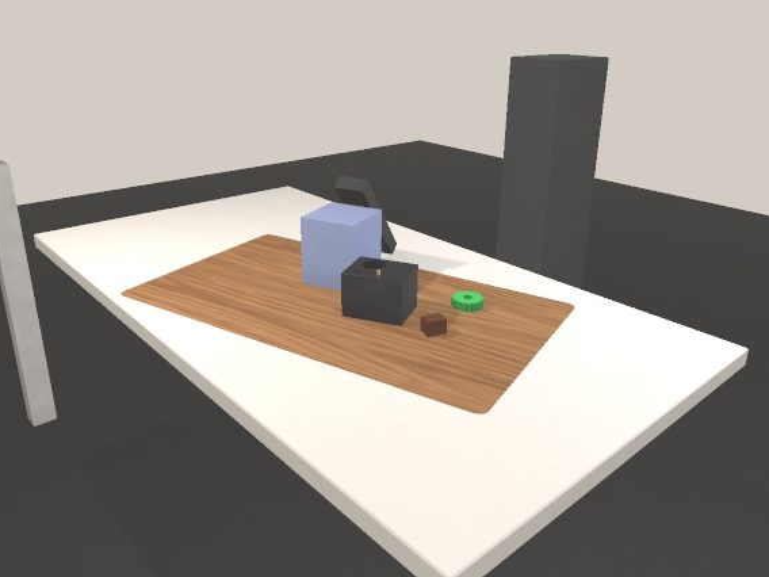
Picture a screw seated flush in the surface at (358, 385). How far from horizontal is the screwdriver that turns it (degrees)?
~90°
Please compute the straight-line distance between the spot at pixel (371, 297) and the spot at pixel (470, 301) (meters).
~0.163 metres
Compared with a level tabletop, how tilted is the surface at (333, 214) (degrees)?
~0°
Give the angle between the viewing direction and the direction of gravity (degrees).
~67°
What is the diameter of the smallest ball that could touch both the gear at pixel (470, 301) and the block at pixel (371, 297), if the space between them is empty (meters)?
~0.055 metres
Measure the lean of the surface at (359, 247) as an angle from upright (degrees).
~0°
